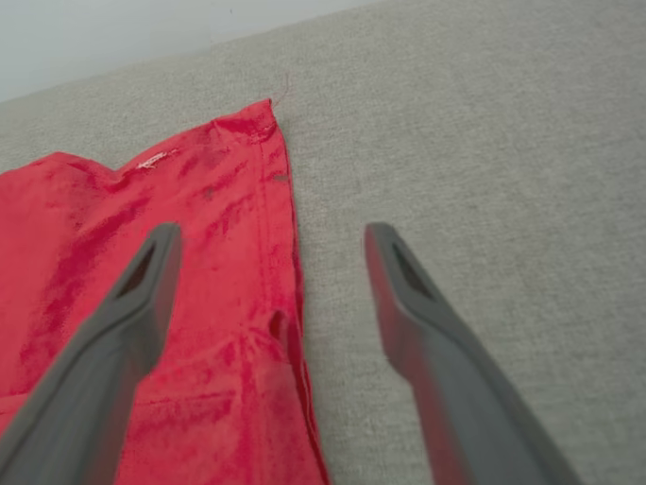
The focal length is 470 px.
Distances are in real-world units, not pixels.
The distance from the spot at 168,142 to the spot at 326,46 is 0.15 m.
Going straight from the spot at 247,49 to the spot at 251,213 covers 0.21 m.
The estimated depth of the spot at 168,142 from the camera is 0.26 m.
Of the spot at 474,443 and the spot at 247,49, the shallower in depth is the spot at 474,443.
